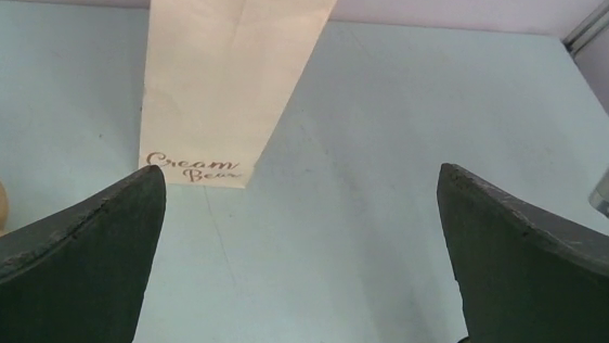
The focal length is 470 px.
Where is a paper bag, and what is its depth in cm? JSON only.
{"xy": [212, 112], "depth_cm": 38.7}
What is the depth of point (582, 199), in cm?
64.4
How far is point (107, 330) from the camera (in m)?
0.105
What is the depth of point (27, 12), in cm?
54.4
